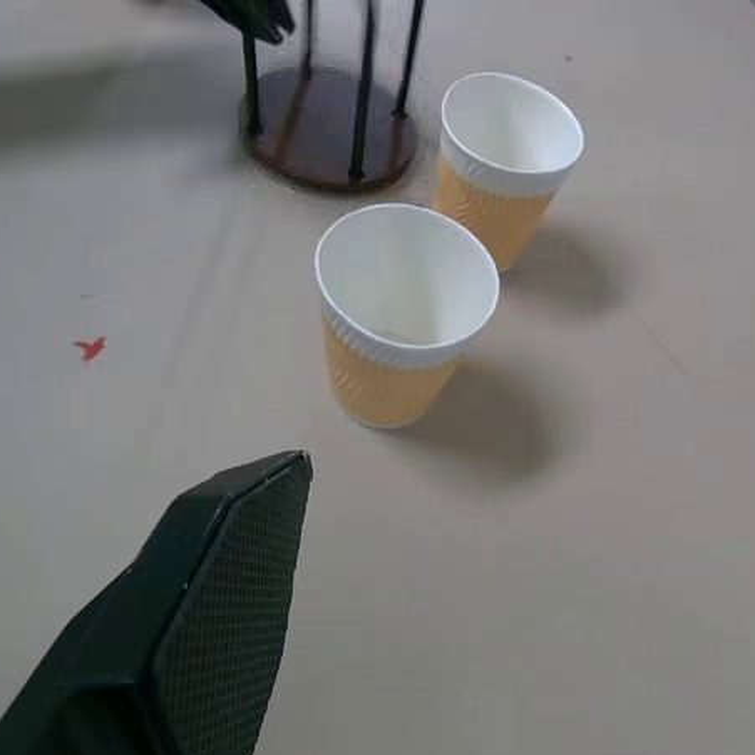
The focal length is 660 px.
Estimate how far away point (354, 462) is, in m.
0.305
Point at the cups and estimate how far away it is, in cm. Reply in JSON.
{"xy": [409, 310], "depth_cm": 33.0}
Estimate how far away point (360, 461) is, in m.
0.306
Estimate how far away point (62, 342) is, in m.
0.295
